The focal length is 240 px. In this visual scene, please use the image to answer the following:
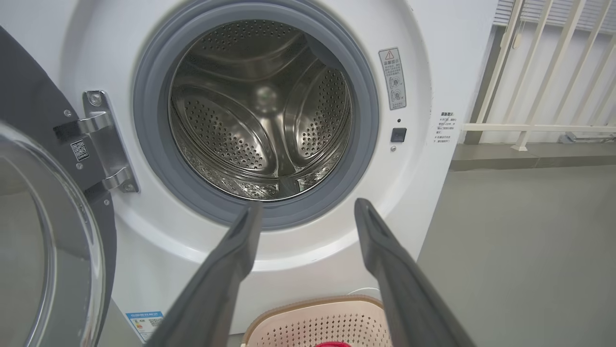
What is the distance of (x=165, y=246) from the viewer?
392 mm

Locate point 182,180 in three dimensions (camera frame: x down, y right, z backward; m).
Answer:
(-0.009, -0.194, -0.358)

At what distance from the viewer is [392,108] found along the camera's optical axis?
1.090 feet

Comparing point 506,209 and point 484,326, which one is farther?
point 506,209

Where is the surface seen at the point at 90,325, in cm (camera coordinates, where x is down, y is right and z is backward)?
(14.5, -22.8, -23.1)

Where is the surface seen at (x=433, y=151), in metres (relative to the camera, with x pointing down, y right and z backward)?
(-0.054, 0.191, -0.358)

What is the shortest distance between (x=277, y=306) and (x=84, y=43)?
21.29 inches

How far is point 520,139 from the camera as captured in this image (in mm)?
1345

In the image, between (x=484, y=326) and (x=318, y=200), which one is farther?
(x=484, y=326)

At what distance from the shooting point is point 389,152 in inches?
14.45

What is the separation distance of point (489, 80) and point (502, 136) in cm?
35.5

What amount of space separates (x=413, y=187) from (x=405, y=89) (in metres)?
0.158

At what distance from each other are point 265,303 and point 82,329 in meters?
0.339

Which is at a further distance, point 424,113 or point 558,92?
point 558,92

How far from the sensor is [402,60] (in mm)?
297

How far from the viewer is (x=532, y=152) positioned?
1342 millimetres

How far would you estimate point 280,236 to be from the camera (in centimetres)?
43.7

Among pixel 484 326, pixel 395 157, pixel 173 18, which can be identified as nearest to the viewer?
pixel 173 18

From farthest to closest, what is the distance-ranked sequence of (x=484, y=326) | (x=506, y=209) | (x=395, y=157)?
(x=506, y=209)
(x=484, y=326)
(x=395, y=157)

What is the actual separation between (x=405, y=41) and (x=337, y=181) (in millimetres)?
219

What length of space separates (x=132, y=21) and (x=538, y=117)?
6.119 feet

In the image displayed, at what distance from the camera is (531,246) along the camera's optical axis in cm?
90.2

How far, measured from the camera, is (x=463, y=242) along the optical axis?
2.904ft
